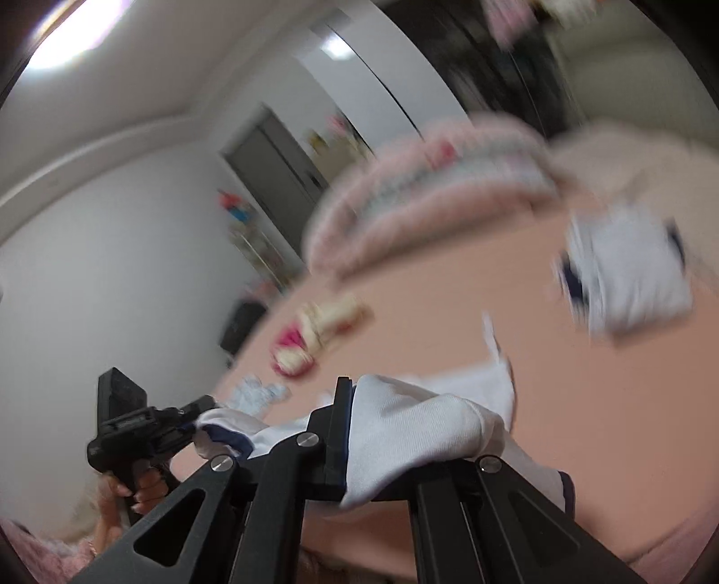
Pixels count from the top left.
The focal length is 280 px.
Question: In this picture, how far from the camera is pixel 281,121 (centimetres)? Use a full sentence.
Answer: Pixel 281,121 is at a depth of 228.6 cm.

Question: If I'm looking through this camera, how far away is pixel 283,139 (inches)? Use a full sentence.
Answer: In camera coordinates, pixel 283,139 has a depth of 94.7 in.

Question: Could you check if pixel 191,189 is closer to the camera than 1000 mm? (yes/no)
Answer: No

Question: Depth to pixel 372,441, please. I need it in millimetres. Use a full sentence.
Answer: The depth of pixel 372,441 is 82 mm.

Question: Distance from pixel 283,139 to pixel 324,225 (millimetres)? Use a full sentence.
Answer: The vector from pixel 324,225 to pixel 283,139 has a length of 2109 mm.

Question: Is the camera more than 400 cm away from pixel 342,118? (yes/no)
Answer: No

